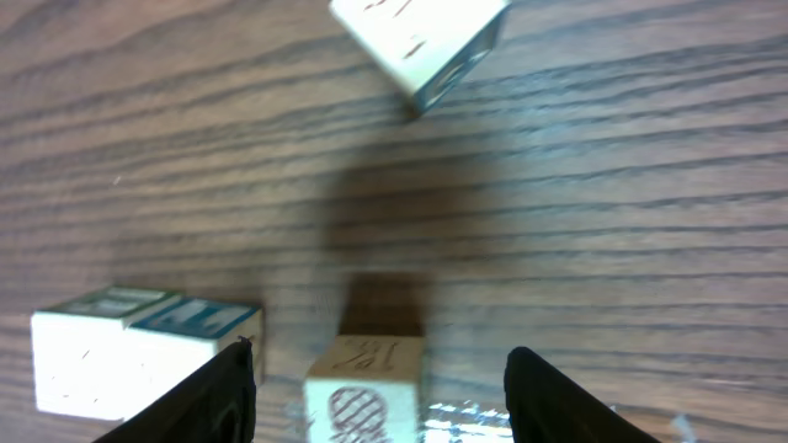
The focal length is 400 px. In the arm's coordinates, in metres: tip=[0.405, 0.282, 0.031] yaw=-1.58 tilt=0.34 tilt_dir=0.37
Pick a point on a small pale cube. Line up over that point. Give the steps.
Small pale cube: at (179, 337)
Spot straight below the gripper: (405, 315)
Gap right in the image ≈ -0.060 m
Gap up in the image ≈ -0.001 m
Image right, in the arm's axes = (cos(yaw), sin(yaw)) = (cos(-1.58), sin(-1.58)) = (-0.009, -1.000)
Image up, in the arm's axes = (-sin(yaw), cos(yaw)) = (1.000, -0.009)
Move = gap right × image right + gap up × image up = -0.060 × (-0.009, -1.000) + (-0.001) × (1.000, -0.009) = (0.000, 0.060) m
Goal = tip + move = (0.405, 0.282) + (0.000, 0.060) = (0.405, 0.342) m
Distance to move = √(0.000² + 0.060²) = 0.060 m
Lined up before moving (within 0.02 m)? 0.060 ≥ 0.02, so no
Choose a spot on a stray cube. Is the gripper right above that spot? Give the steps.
Stray cube: at (80, 356)
Spot straight below the gripper: (405, 315)
Gap right in the image ≈ -0.093 m
Gap up in the image ≈ -0.009 m
Image right, in the arm's axes = (cos(yaw), sin(yaw)) = (cos(-1.58), sin(-1.58)) = (-0.009, -1.000)
Image up, in the arm's axes = (-sin(yaw), cos(yaw)) = (1.000, -0.009)
Move = gap right × image right + gap up × image up = -0.093 × (-0.009, -1.000) + (-0.009) × (1.000, -0.009) = (-0.008, 0.093) m
Goal = tip + move = (0.405, 0.282) + (-0.008, 0.093) = (0.397, 0.375) m
Distance to move = √((-0.008)² + 0.093²) = 0.093 m
Lined up (within 0.02 m)? 0.093 ≥ 0.02, so no
